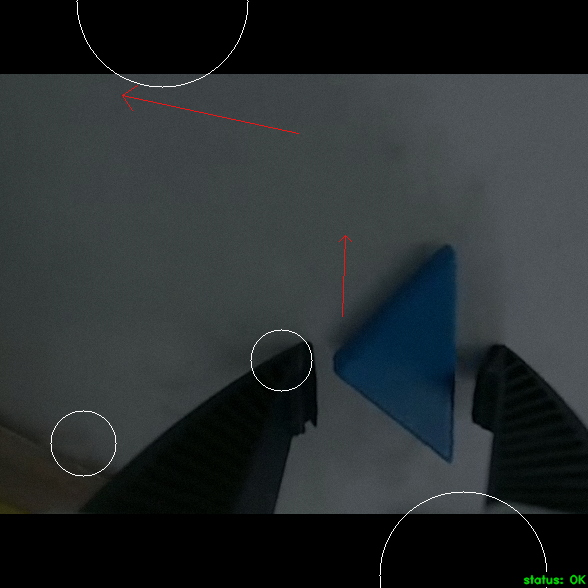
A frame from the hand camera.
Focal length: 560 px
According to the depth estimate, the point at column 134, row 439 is 14.1 centimeters from the camera.
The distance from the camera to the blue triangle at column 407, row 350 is 12.2 centimeters.
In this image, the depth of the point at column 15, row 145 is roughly 11.8 centimeters.
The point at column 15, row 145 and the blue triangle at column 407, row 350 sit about 9.3 centimeters from each other.
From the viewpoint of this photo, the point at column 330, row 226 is 12.2 centimeters away.
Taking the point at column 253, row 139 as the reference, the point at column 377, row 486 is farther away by 3.0 centimeters.
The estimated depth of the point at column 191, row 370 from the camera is 13.4 centimeters.
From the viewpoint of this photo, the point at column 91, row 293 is 12.8 centimeters away.
